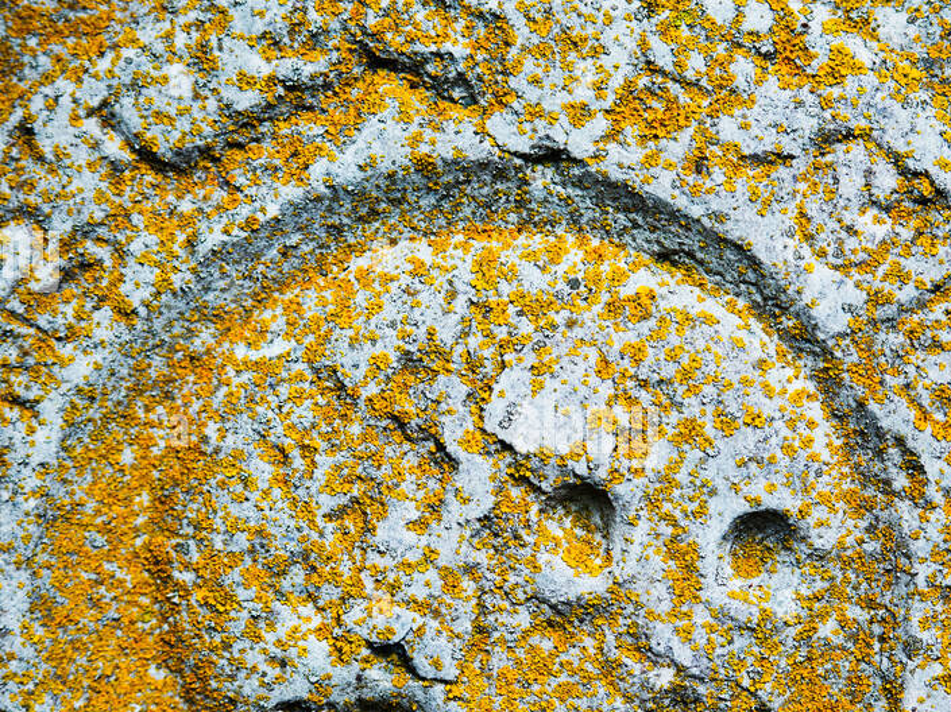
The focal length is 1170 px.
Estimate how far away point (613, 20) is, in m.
0.286
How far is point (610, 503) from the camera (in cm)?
28.5
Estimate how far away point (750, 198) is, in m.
0.287
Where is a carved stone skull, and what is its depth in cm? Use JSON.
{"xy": [538, 553], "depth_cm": 28.5}
